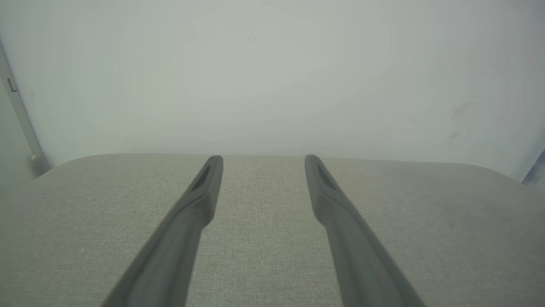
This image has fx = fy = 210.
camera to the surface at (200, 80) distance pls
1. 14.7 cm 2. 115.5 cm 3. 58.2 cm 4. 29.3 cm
3.
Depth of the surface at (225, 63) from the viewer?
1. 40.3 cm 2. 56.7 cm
2.
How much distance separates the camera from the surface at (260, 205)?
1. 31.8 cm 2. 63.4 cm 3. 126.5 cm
1.
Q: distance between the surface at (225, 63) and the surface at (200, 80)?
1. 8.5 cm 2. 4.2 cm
1.
